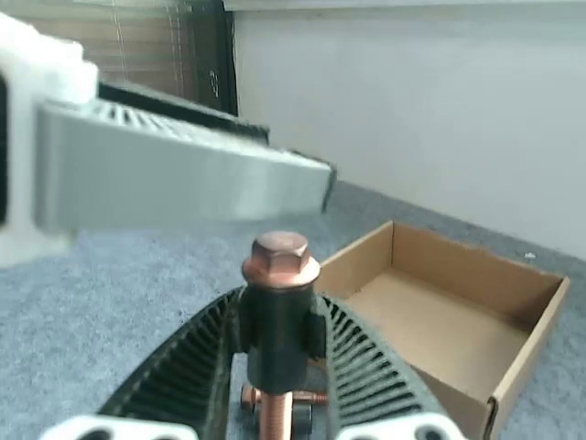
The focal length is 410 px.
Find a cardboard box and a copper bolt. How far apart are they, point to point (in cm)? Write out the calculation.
Cardboard box: pixel (467, 313), depth ≈ 34.6 cm
Copper bolt: pixel (279, 263), depth ≈ 10.7 cm
Offset in the image plane ≈ 15.8 cm
Depth offset = 34.6 - 10.7 = 23.9 cm
Straight-line distance = √(offset in the image plane² + depth offset²) = √(15.8² + 23.9²) = 28.7 cm
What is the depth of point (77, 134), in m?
0.070
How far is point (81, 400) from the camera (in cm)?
27.1
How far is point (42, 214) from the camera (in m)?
0.070
